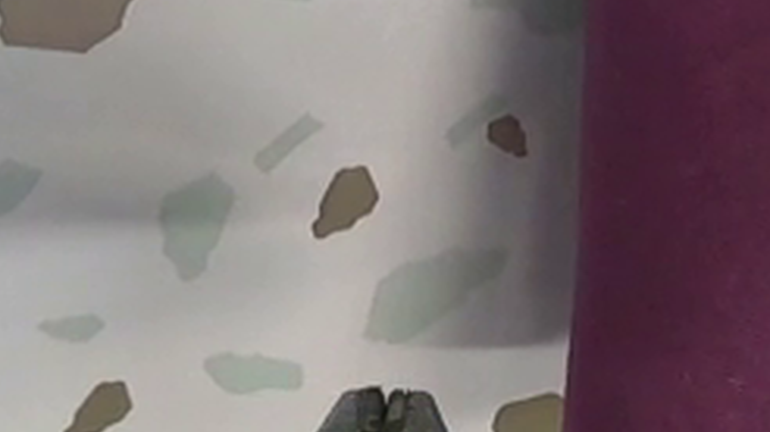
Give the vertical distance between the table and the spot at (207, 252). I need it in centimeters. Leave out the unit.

0.0

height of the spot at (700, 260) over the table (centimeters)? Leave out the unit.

3.8

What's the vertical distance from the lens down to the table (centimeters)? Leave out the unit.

13.9

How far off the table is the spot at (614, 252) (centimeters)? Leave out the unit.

3.2

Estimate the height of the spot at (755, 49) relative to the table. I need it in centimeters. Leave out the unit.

3.3

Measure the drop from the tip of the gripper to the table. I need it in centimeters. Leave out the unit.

3.6

